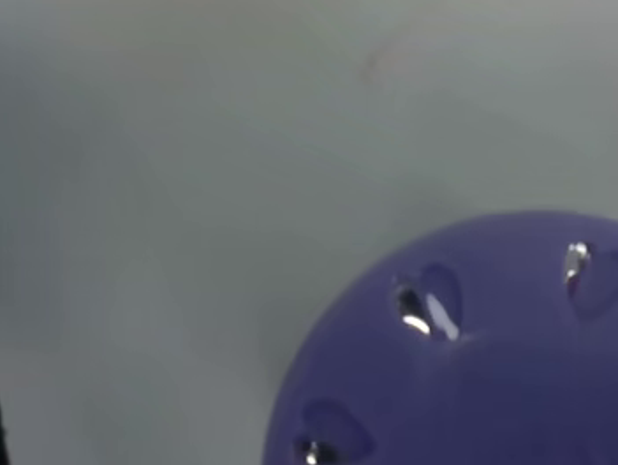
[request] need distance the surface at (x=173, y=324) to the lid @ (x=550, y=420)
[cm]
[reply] 7.9
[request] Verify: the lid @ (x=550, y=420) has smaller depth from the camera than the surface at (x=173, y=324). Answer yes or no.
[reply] yes
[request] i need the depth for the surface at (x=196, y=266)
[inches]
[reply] 7.5
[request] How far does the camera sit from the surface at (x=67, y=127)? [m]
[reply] 0.195
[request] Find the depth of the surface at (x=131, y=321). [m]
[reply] 0.191
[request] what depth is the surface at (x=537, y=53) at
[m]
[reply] 0.190
